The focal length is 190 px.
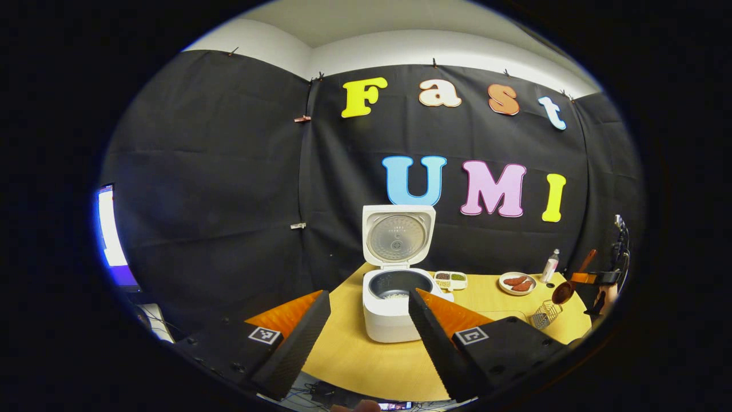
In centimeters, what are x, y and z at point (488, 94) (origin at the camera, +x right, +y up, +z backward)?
(66.7, 72.6, -64.4)

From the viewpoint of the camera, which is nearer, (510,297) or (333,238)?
(510,297)

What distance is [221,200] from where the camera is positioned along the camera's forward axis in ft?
1.966

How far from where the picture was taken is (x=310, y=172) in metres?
1.038

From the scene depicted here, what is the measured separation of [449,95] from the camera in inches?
29.06

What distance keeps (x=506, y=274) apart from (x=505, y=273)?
0.265 ft

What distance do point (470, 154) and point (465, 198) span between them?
25.5 centimetres

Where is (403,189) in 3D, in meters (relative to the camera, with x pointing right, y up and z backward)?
(0.182, 0.118, -0.923)

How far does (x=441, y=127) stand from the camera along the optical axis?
79.5 cm

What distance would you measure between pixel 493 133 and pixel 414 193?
0.579 metres

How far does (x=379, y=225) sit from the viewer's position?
58.2cm

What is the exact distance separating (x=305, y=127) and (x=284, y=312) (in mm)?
1167

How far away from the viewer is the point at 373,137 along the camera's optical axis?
913mm

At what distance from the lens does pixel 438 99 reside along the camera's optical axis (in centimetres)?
76.3

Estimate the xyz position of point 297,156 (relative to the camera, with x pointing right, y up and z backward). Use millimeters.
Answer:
(-420, 360, -987)

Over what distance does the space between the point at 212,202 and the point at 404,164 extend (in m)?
0.927

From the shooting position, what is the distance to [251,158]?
0.719m

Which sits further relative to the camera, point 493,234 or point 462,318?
point 493,234

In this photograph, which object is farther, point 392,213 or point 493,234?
point 493,234

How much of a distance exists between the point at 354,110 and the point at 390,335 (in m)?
1.164

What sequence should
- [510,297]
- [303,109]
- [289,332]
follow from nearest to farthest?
[289,332]
[510,297]
[303,109]

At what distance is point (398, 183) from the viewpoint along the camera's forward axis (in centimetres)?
92.6

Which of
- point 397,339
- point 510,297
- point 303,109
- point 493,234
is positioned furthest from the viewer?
point 303,109
